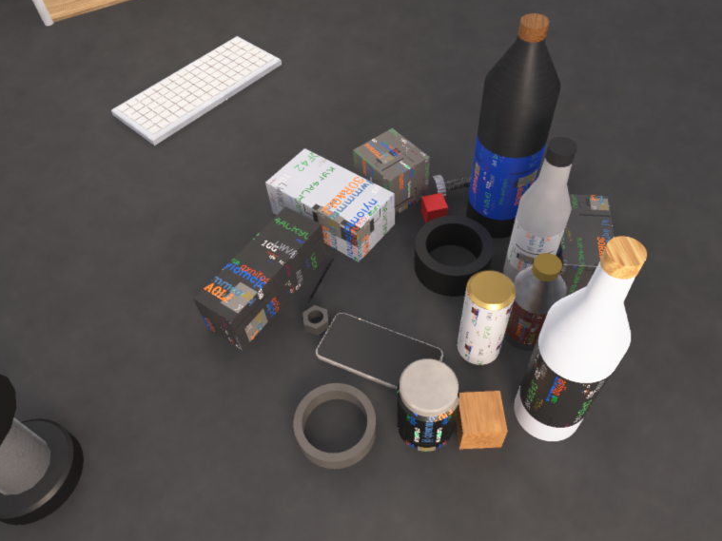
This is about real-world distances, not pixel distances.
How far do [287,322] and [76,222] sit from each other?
39.9 cm

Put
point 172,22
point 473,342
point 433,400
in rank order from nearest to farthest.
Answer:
point 433,400 < point 473,342 < point 172,22

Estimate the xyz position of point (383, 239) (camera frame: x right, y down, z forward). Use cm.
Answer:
(3.4, -4.6, 86.9)

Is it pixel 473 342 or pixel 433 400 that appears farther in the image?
pixel 473 342

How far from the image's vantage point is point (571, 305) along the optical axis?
525 millimetres

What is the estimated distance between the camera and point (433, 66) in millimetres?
1118

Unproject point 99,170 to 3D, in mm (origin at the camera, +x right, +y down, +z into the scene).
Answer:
(-440, -168, 989)

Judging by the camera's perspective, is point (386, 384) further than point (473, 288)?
Yes

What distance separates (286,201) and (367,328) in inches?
9.00

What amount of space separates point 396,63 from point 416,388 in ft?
2.42

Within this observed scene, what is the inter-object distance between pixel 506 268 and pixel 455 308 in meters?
0.09

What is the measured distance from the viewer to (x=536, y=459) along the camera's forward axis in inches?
26.14

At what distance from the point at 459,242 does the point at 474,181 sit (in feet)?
0.30

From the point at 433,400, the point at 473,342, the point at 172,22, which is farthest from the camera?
the point at 172,22

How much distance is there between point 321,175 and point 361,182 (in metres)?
0.06

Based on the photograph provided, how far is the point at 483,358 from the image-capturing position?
28.38 inches

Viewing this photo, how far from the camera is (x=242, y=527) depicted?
635 mm

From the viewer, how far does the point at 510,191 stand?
2.565 feet

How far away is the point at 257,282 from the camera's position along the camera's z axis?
2.438 feet

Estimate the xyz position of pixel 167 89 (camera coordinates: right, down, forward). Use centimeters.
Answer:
(-35.6, -33.3, 108.7)

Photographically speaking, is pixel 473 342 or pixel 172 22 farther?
pixel 172 22

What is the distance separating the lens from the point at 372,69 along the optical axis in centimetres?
112.0

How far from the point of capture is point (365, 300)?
0.80 meters
